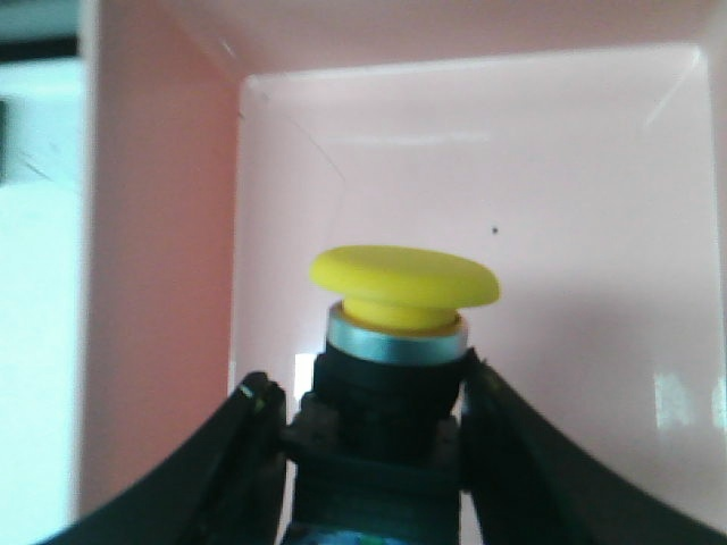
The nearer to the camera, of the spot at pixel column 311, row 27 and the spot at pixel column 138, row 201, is the spot at pixel column 138, row 201.
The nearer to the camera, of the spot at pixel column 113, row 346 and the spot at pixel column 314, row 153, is the spot at pixel column 113, row 346.
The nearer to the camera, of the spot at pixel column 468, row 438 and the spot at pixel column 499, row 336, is the spot at pixel column 468, row 438.
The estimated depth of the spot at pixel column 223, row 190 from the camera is 259 mm.
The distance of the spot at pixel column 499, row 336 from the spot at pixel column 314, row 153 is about 129 mm.
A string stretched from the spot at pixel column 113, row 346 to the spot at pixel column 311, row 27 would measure 153 mm.
